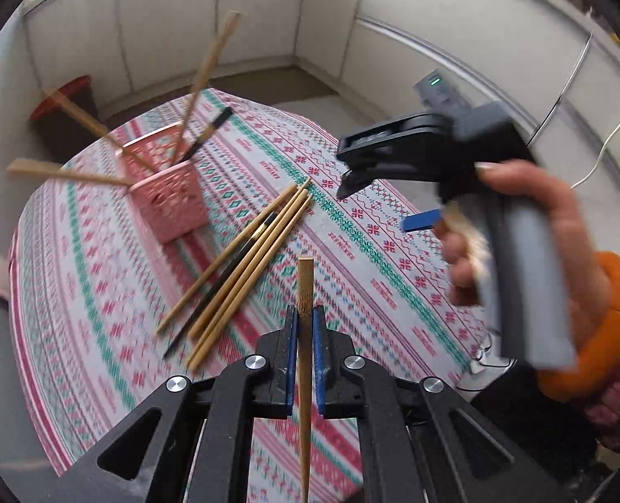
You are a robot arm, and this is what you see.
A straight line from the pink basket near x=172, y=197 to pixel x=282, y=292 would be 5.6 in long.
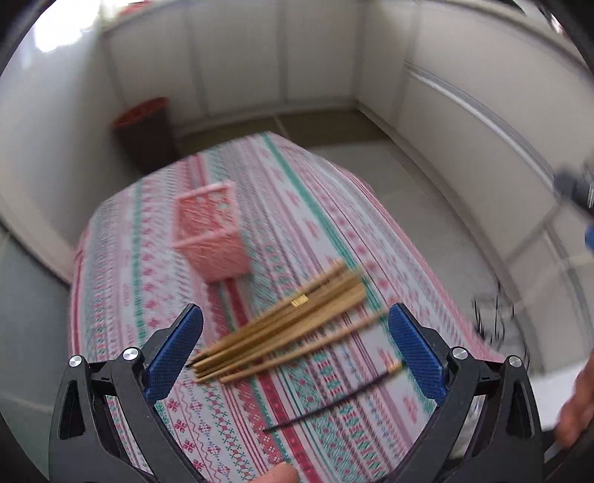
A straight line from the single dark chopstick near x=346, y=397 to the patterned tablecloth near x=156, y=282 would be 11.9 in long.
